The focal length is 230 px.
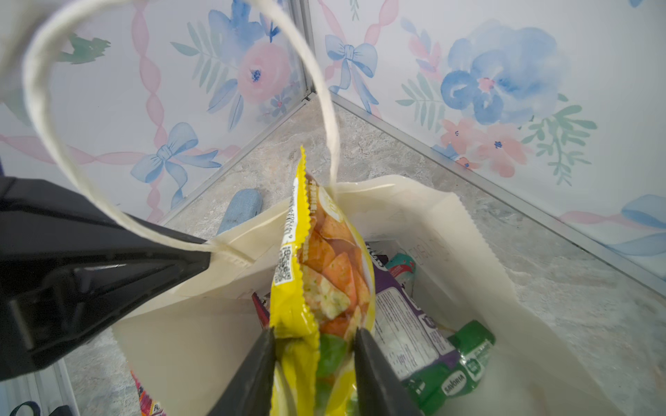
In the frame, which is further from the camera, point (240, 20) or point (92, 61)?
point (240, 20)

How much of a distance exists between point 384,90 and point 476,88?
18.0cm

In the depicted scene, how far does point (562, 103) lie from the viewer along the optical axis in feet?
0.996

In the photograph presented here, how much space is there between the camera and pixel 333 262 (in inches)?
3.98

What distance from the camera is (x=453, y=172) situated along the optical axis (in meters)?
0.462

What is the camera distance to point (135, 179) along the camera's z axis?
1.496 ft

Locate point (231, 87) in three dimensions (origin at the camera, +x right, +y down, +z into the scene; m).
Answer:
(-0.187, -0.243, 0.501)

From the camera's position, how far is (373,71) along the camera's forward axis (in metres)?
0.484

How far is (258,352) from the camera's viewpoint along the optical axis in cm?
7.2

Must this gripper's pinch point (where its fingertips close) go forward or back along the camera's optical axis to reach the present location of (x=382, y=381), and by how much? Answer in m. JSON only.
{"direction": "back", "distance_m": 0.026}

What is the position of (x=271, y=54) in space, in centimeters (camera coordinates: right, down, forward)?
(-10.7, -32.4, 52.5)

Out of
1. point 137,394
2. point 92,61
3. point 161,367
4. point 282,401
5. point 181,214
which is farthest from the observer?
point 181,214

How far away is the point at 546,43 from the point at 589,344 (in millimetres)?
364

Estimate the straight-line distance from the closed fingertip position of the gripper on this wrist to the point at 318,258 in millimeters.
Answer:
31

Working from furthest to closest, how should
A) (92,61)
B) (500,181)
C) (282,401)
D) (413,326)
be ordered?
(500,181) → (92,61) → (413,326) → (282,401)

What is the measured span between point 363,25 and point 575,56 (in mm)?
311

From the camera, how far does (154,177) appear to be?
47.9 cm

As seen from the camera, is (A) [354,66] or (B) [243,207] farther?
(A) [354,66]

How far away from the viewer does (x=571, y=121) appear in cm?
30.9

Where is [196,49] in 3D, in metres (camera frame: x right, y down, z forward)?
(-0.218, -0.264, 0.416)

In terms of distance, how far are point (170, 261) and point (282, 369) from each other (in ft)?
0.293

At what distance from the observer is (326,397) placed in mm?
81

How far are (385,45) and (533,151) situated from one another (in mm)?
297

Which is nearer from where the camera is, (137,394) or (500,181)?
(137,394)

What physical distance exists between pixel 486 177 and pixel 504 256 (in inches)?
6.02

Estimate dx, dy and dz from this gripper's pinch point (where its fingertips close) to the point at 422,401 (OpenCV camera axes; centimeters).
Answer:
(7.3, 7.7, 7.0)

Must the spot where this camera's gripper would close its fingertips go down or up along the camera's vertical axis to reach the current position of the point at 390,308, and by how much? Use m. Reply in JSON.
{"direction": "down", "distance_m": 0.026}
